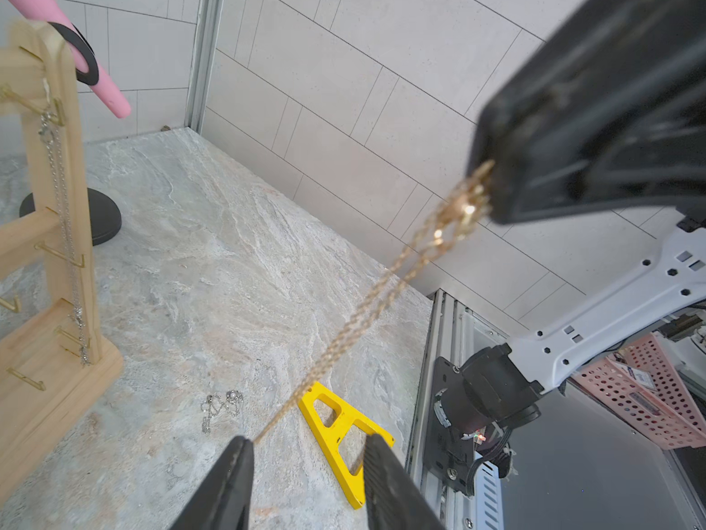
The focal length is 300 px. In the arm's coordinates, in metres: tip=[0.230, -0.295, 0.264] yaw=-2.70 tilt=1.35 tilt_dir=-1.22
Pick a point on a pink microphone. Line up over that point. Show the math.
Pink microphone: at (40, 4)
Going straight down, the gripper lands at: (310, 443)
Offset right in the image ≈ -0.256 m
Offset up in the image ≈ 0.309 m
Image right, in the arm's axes = (cos(yaw), sin(yaw)) = (cos(-2.70), sin(-2.70)) = (-0.904, -0.427)
Image up, in the arm's axes = (-sin(yaw), cos(yaw)) = (0.427, -0.904)
Move = offset right * image right + offset up * image up = -0.256 * (-0.904, -0.427) + 0.309 * (0.427, -0.904) = (0.363, -0.170) m
Goal = tip + move = (0.230, -0.295) + (0.363, -0.170) = (0.593, -0.465) m
Length of the move = sqrt(0.363^2 + (-0.170)^2) = 0.401 m
Lined up already (within 0.02 m)? 0.401 >= 0.02, so no
